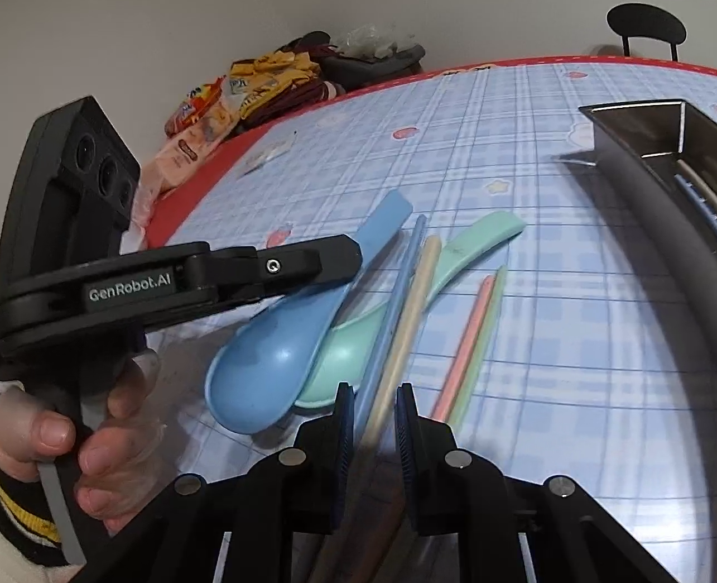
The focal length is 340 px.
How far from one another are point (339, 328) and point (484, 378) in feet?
0.226

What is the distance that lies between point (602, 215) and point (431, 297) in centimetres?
11.5

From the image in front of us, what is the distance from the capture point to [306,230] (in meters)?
0.265

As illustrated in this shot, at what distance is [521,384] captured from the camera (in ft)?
0.400

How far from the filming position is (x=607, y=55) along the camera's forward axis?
0.696m

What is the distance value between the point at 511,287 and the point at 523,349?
3.4 centimetres

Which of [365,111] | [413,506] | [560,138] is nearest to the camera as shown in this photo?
[413,506]

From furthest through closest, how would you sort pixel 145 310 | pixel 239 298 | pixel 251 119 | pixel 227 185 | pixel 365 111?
pixel 251 119, pixel 227 185, pixel 365 111, pixel 239 298, pixel 145 310

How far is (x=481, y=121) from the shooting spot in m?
0.273

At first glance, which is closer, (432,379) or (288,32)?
(432,379)

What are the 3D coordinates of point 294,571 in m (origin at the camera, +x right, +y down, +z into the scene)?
(-0.028, 0.115, 0.106)

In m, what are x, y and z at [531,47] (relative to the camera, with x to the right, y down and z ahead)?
(0.557, -0.814, 0.814)

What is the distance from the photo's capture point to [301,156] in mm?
389

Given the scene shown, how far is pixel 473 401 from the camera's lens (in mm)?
127

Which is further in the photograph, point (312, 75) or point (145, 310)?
point (312, 75)

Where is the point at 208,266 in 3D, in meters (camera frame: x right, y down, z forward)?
(-0.047, -0.008, 0.101)

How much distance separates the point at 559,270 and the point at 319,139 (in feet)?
1.145

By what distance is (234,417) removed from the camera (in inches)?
5.10

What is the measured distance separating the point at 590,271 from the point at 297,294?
138 millimetres

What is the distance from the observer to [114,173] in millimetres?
138

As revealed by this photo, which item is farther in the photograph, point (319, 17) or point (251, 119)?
point (319, 17)

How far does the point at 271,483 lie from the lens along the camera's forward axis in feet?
0.217

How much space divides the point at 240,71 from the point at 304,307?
1013mm
